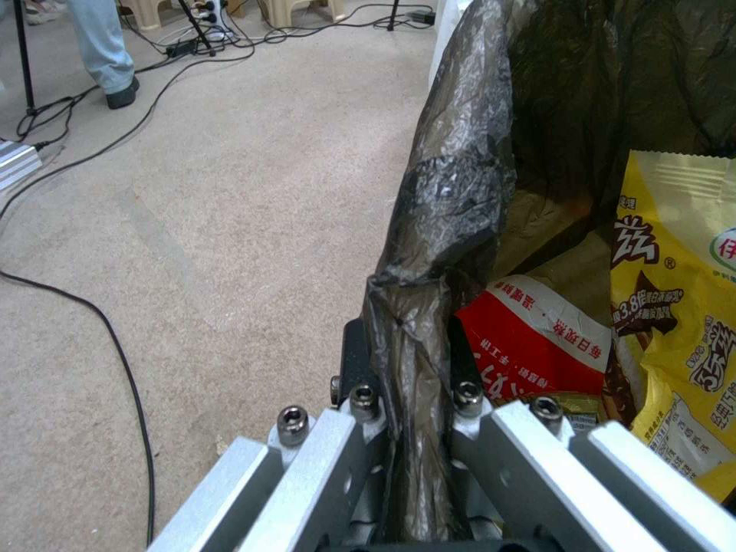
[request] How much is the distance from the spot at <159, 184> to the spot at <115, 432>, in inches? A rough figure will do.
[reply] Roughly 22 inches
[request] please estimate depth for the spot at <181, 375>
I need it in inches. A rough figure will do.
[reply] Roughly 23 inches
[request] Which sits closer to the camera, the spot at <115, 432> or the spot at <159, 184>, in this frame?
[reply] The spot at <115, 432>
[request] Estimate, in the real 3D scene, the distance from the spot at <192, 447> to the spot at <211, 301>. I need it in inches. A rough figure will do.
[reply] Roughly 9 inches
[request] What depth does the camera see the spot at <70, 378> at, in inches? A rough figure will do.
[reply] Roughly 23 inches
